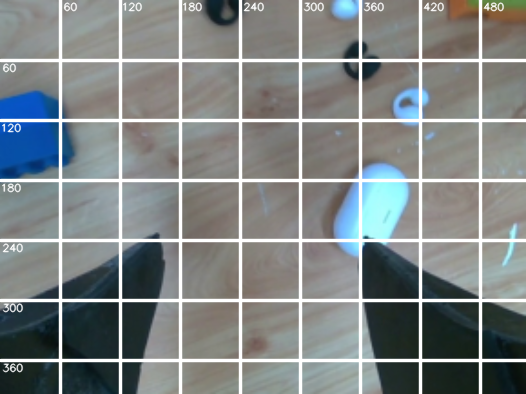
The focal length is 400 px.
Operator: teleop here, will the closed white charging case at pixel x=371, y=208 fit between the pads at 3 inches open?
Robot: yes
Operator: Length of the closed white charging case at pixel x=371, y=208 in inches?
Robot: 2.6 inches
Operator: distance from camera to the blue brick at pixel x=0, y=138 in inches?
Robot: 9.0 inches
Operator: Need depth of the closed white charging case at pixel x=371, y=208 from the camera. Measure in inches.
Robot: 10.5 inches
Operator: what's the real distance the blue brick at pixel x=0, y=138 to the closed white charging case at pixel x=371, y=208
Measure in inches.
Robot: 9.1 inches
